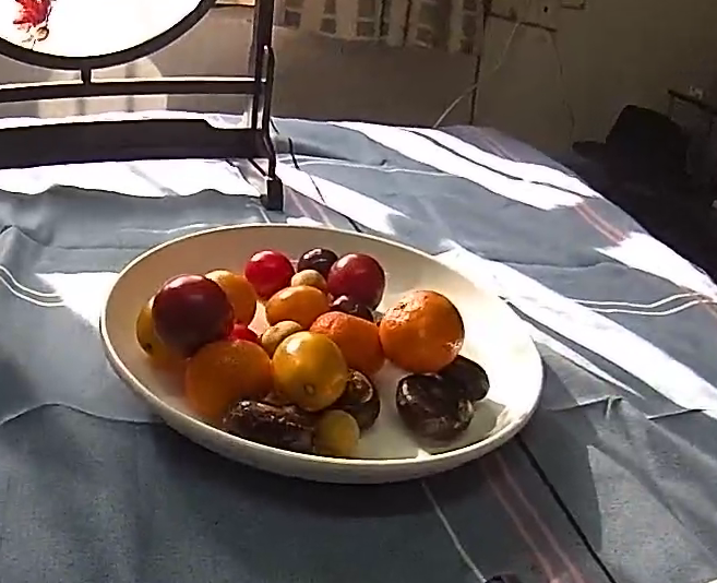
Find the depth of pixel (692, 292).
61.2 centimeters from the camera.
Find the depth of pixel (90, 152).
60.7 centimeters from the camera.
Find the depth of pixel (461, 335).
35.9 centimeters from the camera.
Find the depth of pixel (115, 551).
24.8 centimeters from the camera.
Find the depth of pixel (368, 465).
28.1 centimeters from the camera.
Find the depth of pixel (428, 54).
140.0 centimeters from the camera.
